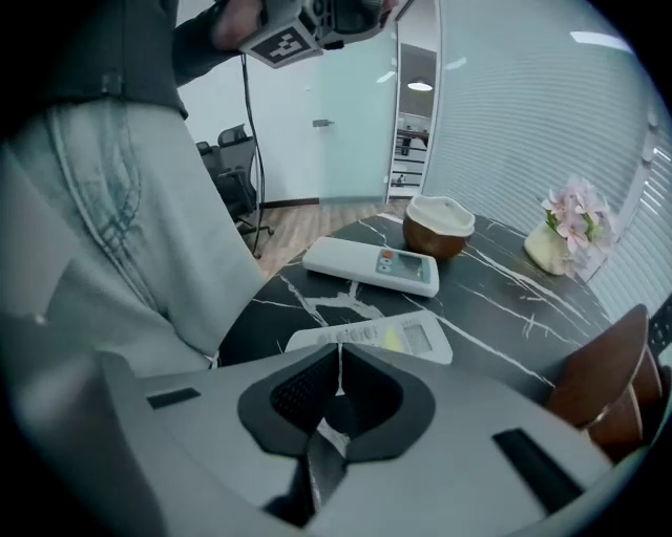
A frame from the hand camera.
Need depth of the remote control at (369, 338) from the camera. Answer in cm. Round it. Reply in plain English.
The distance between the lens and the remote control at (369, 338) is 14 centimetres.

Need depth of the brown bowl at (440, 224) from the camera. Answer in cm. Round it. Reply in plain English.
The distance between the lens and the brown bowl at (440, 224) is 17 centimetres.

Need depth of pixel (441, 183) from the camera. Answer in cm. Round it. Reply in plain English.
The distance between the lens and pixel (441, 183) is 84 centimetres.

Need depth of pixel (302, 294) from the camera. Answer in cm. Round it. Reply in plain English.
The distance between the lens and pixel (302, 294) is 18 centimetres.

Need depth of pixel (354, 156) from the camera. Answer in cm. Round it. Reply in plain English.
The distance between the lens and pixel (354, 156) is 162 centimetres.

Need depth of pixel (314, 323) from the camera. Answer in cm. Round it. Reply in plain English.
The distance between the lens and pixel (314, 323) is 15 centimetres.

What's the depth to pixel (306, 280) in cm? Round it. Reply in plain English.
From the lens, pixel (306, 280) is about 19 centimetres away.

